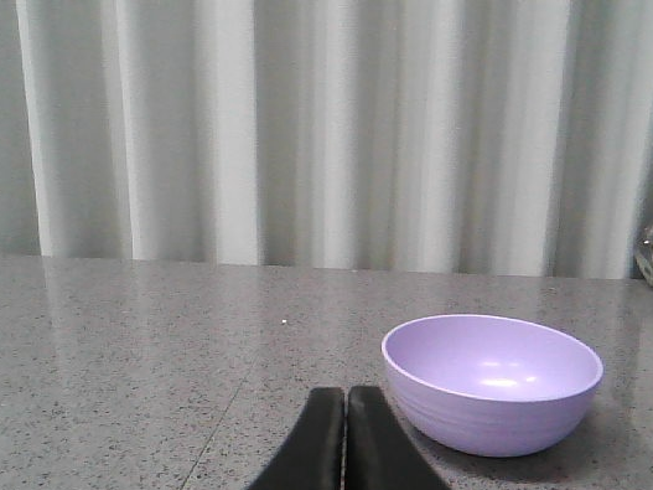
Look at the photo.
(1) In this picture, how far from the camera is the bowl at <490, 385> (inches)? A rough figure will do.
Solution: About 17in.
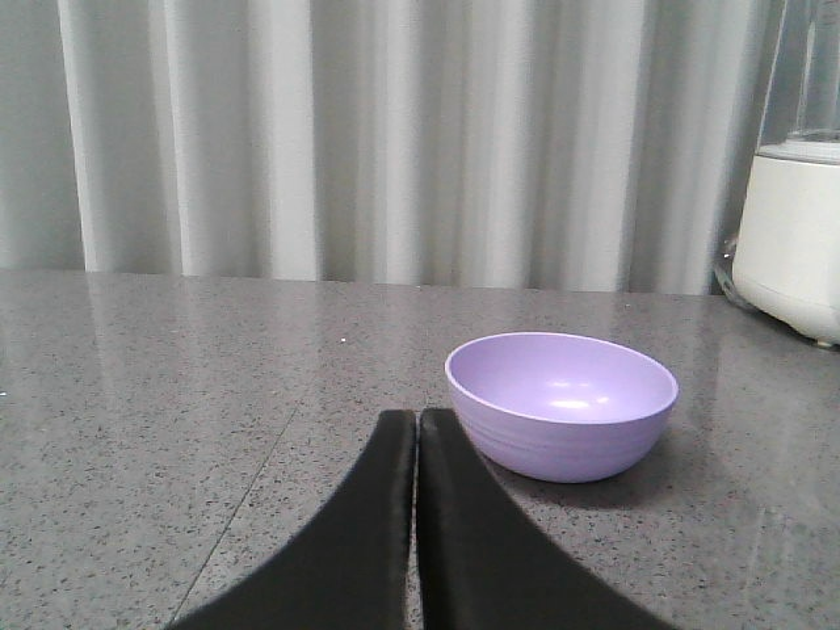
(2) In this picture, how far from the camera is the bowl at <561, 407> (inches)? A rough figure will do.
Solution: About 17in.
